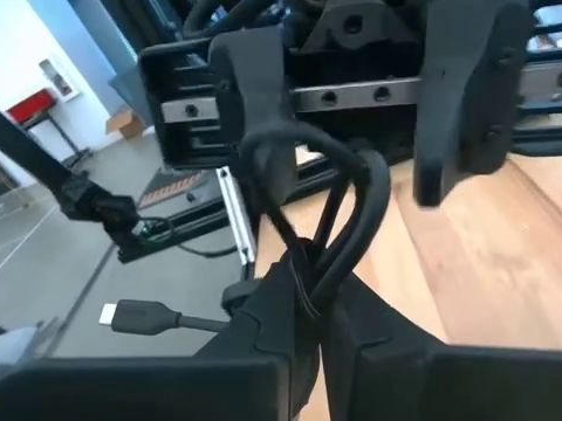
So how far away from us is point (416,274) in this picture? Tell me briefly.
Around 386 millimetres.
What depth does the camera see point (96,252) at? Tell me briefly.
Around 2863 millimetres.
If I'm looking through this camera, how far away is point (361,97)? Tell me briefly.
Approximately 147 millimetres.
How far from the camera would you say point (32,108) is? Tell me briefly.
Its depth is about 4801 millimetres.
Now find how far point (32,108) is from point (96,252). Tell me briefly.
~3147 millimetres
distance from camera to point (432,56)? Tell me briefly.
114 millimetres.
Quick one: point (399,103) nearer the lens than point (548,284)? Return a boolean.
true
